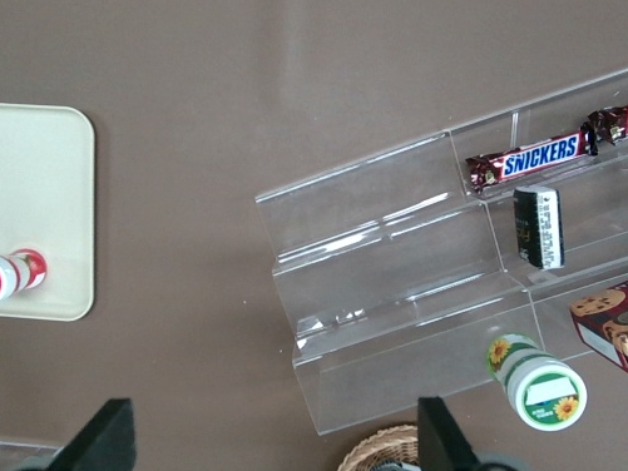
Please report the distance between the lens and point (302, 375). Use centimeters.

55.5 cm.

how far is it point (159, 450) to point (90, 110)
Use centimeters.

43.4 cm.

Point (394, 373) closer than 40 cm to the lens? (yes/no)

No.

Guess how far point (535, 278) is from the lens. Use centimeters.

50.0 cm.

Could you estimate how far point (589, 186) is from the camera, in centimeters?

57.3 cm.

